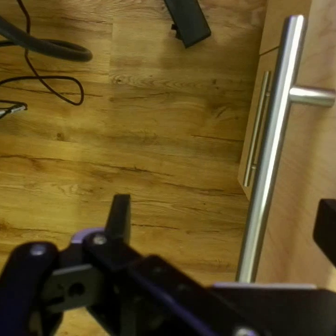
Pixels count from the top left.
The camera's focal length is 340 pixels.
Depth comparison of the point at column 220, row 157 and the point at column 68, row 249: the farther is the point at column 220, row 157.
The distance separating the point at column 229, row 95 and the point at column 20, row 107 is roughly 532 millimetres.
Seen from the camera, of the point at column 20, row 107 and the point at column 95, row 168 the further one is the point at column 95, row 168.
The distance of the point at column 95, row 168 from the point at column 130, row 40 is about 352 millimetres.
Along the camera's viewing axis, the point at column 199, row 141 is 920 millimetres out.
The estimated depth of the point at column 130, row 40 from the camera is 872 millimetres.
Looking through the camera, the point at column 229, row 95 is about 888 millimetres away.
